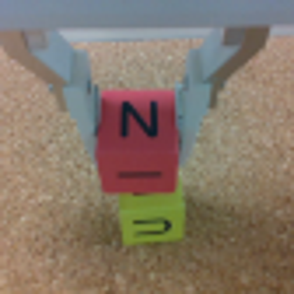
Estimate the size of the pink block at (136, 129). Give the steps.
Physical size ≈ 4.9 cm
Opposite edges: (136, 92), (136, 190)
Size in pixels = 190 - 92 = 98 px
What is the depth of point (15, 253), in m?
0.214
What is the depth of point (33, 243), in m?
0.218
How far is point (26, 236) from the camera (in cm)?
22.2
